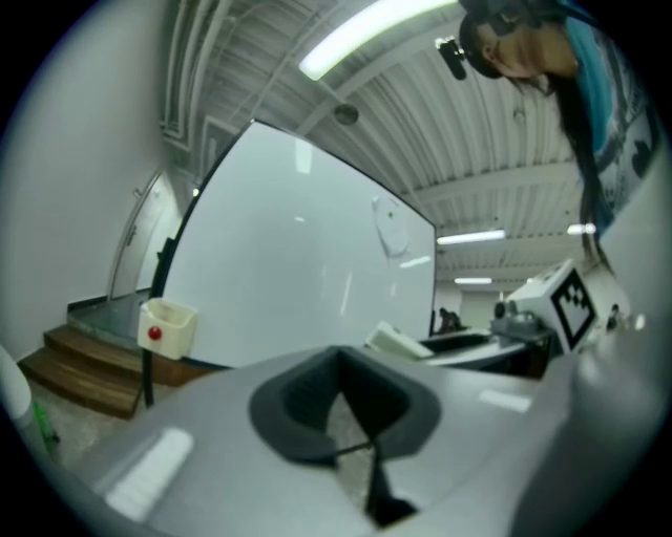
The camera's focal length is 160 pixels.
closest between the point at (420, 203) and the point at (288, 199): point at (288, 199)
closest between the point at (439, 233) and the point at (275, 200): point at (275, 200)
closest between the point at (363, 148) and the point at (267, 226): point at (267, 226)
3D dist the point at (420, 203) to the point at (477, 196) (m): 0.91
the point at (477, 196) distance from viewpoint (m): 1.79
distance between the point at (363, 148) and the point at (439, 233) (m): 2.24
